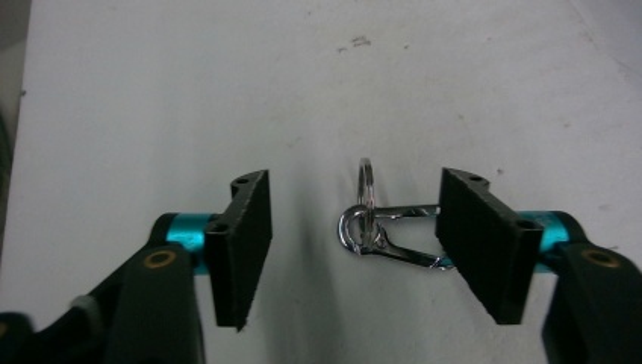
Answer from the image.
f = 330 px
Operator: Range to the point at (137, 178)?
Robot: 13.7 cm, roughly.
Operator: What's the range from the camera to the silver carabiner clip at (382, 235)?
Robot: The depth is 12.1 cm.
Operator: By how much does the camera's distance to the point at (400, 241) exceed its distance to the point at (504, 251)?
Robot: Roughly 5.2 cm.
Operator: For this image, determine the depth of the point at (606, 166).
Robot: 12.6 cm from the camera.
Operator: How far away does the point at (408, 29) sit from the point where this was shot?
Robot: About 15.4 cm from the camera.
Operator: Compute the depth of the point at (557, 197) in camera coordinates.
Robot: 12.3 cm or so.
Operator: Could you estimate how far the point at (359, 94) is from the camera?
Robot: Looks like 14.4 cm.
